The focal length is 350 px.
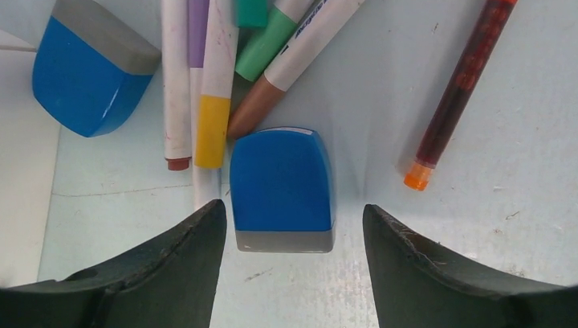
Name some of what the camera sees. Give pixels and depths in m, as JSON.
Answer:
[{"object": "pale green counter", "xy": [515, 219], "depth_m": 0.144}, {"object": "yellow-tipped marker", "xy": [212, 117], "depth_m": 0.144}, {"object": "red pen", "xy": [459, 81], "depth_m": 0.130}, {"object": "brown-tipped marker", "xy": [262, 105], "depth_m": 0.147}, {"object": "blue block", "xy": [281, 177], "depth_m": 0.141}]

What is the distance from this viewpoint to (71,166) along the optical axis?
0.618ft

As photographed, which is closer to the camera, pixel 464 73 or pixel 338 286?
pixel 464 73

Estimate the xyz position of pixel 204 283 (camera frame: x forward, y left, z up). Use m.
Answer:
(0.115, 0.028, -0.040)

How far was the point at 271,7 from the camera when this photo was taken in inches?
5.56

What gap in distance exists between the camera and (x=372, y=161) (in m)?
0.15

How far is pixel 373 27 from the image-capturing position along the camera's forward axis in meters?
0.14

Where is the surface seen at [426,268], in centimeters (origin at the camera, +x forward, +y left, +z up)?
(7.8, -3.2, -2.4)

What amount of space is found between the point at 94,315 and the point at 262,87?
108 millimetres

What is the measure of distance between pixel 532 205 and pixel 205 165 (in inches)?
5.49

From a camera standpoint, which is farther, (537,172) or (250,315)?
(250,315)

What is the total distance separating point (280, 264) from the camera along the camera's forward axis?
0.17m

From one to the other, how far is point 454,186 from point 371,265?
52 millimetres

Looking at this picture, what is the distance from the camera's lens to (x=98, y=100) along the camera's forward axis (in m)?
0.15

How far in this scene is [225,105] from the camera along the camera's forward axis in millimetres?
145

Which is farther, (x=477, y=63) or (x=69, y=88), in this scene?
(x=69, y=88)

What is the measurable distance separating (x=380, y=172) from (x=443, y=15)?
0.07 metres

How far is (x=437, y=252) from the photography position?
9.0 cm
